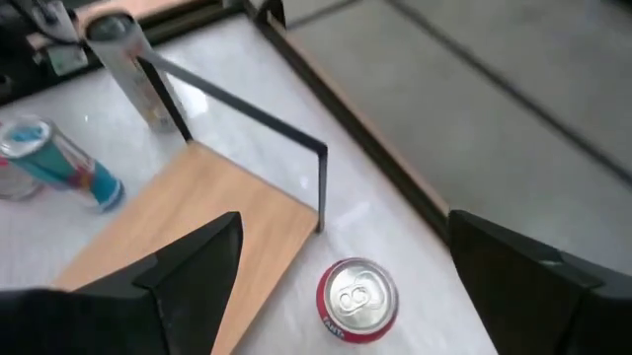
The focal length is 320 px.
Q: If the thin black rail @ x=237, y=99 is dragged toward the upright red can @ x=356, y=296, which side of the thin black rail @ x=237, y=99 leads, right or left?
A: right
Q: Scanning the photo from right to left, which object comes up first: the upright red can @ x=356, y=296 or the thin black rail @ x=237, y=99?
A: the upright red can
